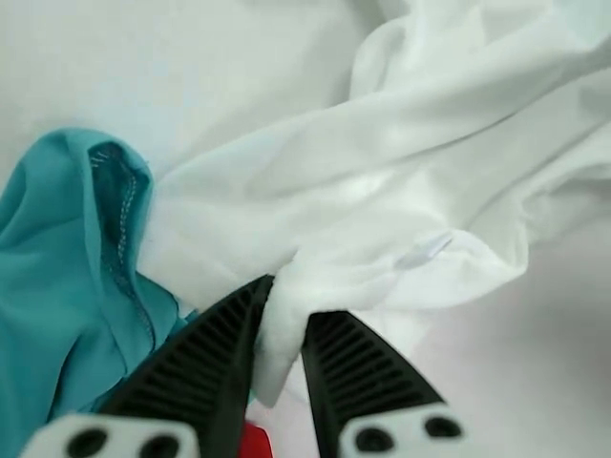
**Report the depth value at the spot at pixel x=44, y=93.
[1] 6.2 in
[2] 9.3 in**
[1]

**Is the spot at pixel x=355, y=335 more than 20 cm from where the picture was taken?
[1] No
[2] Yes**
[1]

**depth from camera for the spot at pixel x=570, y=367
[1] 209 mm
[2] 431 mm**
[1]

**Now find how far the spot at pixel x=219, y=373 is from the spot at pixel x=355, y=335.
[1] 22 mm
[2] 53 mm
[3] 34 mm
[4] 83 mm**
[3]

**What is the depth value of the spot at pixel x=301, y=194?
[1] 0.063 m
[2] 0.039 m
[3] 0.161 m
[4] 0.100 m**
[3]

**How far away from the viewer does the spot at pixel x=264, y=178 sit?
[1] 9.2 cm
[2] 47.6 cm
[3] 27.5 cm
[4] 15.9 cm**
[4]

